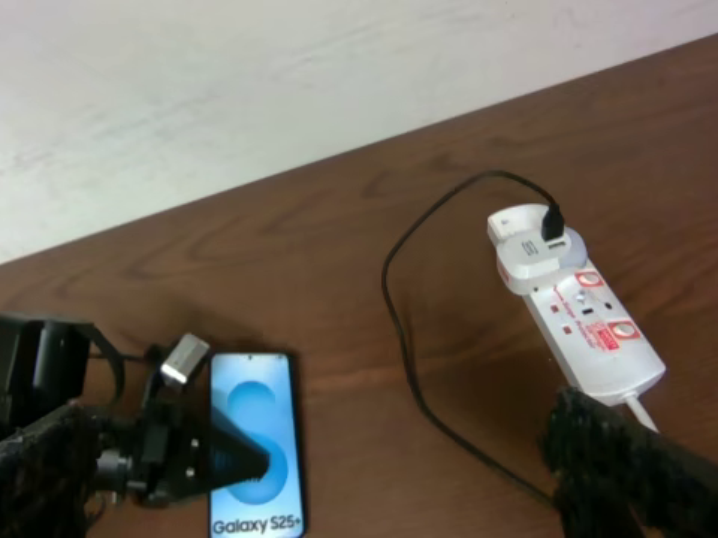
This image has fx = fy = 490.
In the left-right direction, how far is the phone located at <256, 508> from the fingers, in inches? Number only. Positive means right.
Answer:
-1.7
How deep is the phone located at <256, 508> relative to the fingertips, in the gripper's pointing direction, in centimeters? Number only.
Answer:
20.4
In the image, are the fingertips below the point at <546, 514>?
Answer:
no
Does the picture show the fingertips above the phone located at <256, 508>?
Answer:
yes
